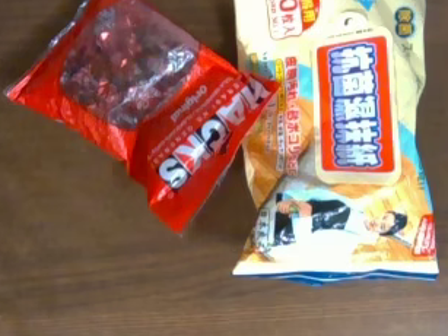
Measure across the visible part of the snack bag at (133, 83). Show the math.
True span ≈ 13.6 cm
Opposite edges: (66, 29), (229, 161)
Span in the image = √((229 − 66)² + (161 − 29)²) = 210 px
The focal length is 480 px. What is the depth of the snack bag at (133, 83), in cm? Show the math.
Depth = focal length × true span / span in the image = 480 × 13.6 / 210 = 31.1 cm
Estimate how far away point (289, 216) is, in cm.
28.0
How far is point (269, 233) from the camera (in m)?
0.281
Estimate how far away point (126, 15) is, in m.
0.302
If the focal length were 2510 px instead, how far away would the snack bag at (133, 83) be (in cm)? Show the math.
Depth = focal length × true span / span in the image = 2510 × 13.6 / 210 = 162.6 cm
